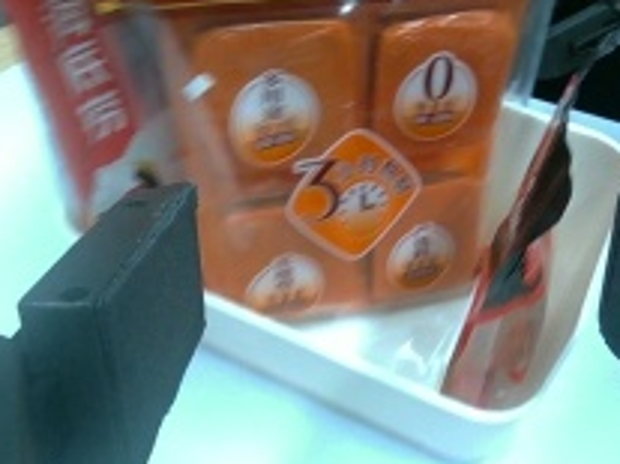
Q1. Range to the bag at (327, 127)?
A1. approximately 25.8 centimeters

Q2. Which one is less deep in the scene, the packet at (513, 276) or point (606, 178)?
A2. the packet at (513, 276)

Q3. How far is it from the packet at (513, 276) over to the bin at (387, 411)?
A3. approximately 7.7 centimeters

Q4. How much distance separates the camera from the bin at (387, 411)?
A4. approximately 25.9 centimeters

